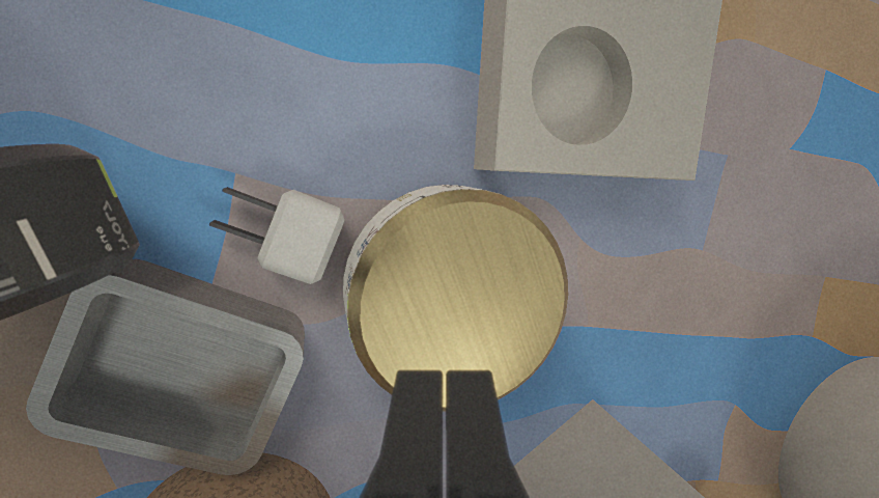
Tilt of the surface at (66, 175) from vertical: 16 degrees
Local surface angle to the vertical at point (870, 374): 22 degrees
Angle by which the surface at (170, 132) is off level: 0 degrees
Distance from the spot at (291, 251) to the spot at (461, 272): 60 mm
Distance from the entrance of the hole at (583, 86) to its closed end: 12 mm
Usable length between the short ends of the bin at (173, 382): 62 mm
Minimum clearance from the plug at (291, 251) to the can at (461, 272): 8 mm
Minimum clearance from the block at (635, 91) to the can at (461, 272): 8 mm
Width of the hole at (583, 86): 42 mm
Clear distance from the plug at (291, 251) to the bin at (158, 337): 16 mm
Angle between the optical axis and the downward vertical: 19 degrees
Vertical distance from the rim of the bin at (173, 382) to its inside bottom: 18 mm
